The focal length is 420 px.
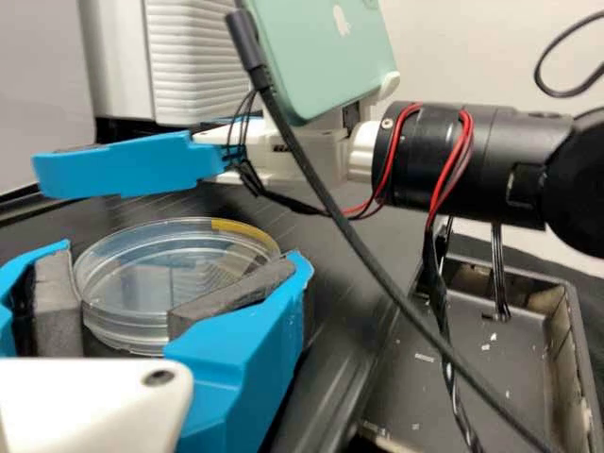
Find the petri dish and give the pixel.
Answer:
(156, 279)

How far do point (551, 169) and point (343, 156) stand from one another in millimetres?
90

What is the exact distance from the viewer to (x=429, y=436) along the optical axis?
1.004 ft

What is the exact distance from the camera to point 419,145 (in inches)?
7.21

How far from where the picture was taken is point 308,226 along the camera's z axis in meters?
0.276

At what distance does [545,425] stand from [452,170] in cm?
25.3

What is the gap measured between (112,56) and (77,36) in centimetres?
3.0

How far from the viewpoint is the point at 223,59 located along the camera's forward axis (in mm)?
405

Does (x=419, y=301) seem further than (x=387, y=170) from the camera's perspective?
Yes

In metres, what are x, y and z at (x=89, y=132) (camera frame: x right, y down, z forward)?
(-0.180, -0.078, 0.368)

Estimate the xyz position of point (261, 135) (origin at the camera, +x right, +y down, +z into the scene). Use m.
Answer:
(-0.019, -0.046, 0.224)

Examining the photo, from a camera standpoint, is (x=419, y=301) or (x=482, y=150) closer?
(x=482, y=150)

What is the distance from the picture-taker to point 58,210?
0.287 m

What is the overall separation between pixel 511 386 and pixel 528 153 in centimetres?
26.2

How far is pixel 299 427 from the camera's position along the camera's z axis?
131 mm

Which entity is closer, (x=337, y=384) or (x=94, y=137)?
(x=337, y=384)

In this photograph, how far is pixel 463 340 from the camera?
15.99 inches

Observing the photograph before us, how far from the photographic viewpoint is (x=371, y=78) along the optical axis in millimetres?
210
